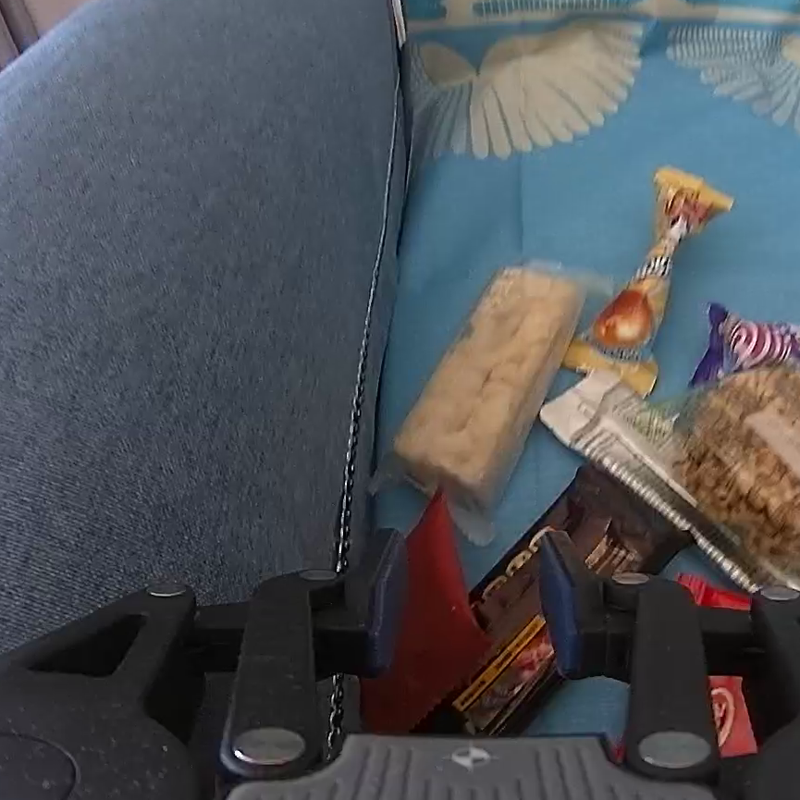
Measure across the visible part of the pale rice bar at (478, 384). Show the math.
True span ~ 4.5 cm
Opposite edges: (436, 366), (538, 412)
Span in the image = sqrt((538 - 436)**2 + (412 - 366)**2) = 112 px
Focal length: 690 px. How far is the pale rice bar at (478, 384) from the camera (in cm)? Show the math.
Depth = focal length * true span / span in the image = 690 * 4.5 / 112 = 27.7 cm
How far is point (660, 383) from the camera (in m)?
0.292
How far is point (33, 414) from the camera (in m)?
0.114
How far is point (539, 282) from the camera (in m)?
0.303
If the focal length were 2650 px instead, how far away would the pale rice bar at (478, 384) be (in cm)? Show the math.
Depth = focal length * true span / span in the image = 2650 * 4.5 / 112 = 106.5 cm
